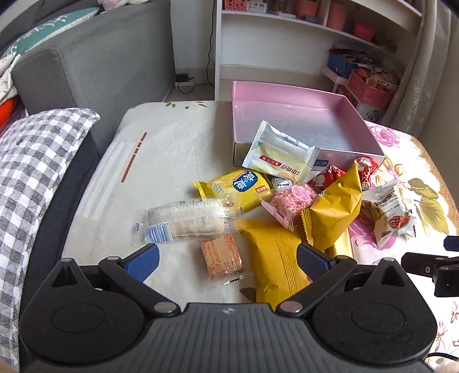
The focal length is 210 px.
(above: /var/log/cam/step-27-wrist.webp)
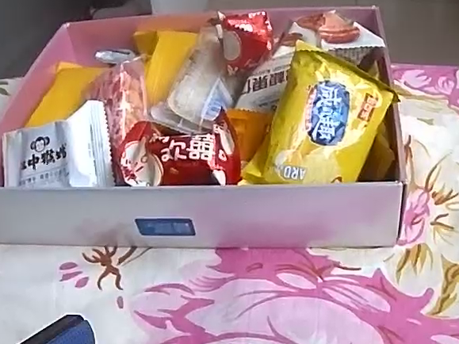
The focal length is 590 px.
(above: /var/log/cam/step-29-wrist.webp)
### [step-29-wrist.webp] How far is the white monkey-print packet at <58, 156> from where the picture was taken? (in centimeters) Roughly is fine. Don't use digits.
thirty-one centimetres

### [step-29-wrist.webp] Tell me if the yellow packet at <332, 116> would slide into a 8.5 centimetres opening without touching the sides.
yes

